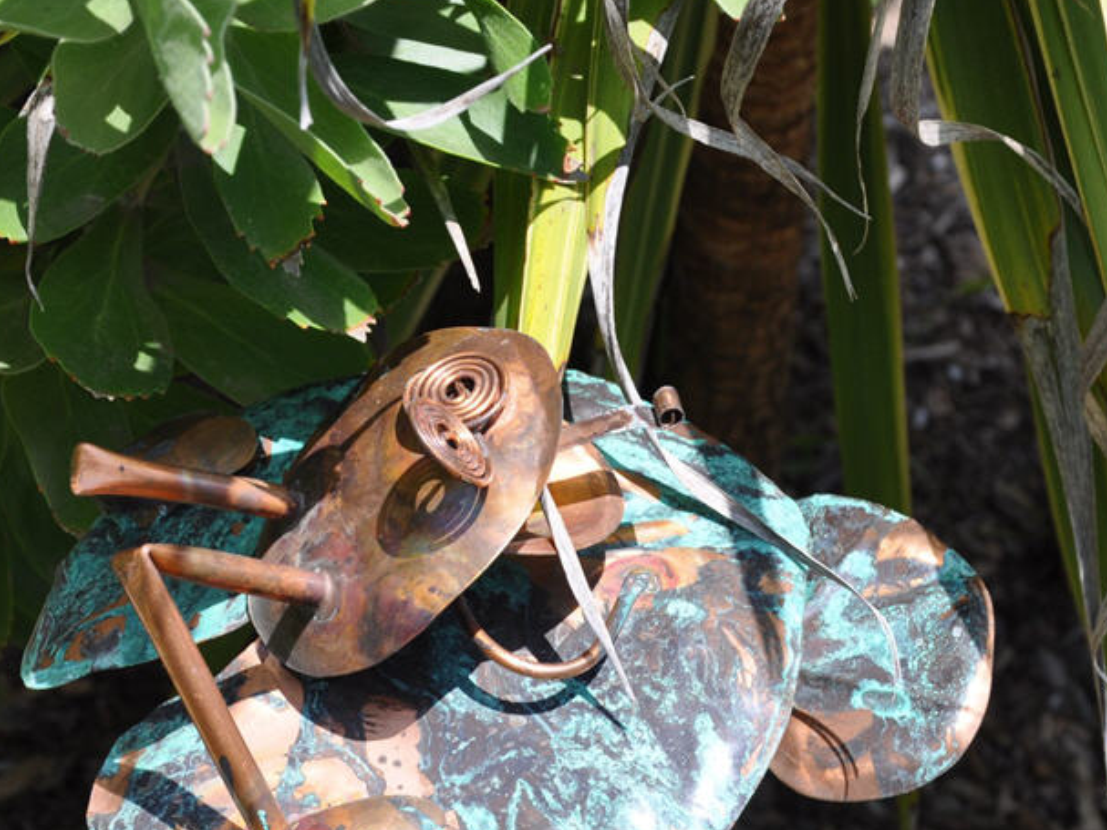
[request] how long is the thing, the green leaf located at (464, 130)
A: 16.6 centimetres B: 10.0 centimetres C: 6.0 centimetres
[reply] B
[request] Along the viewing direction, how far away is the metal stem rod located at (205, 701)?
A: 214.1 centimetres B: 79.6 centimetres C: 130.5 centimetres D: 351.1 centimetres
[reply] B
